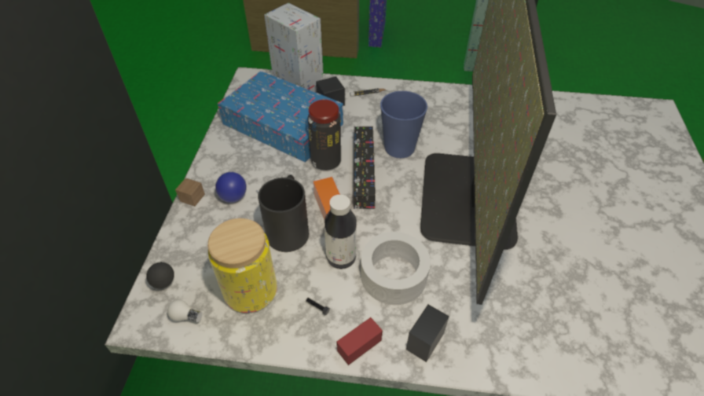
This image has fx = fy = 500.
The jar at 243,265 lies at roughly 68.6 cm from the camera.
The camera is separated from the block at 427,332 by 69.9 cm.
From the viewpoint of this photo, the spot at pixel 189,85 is 245.2 cm away.
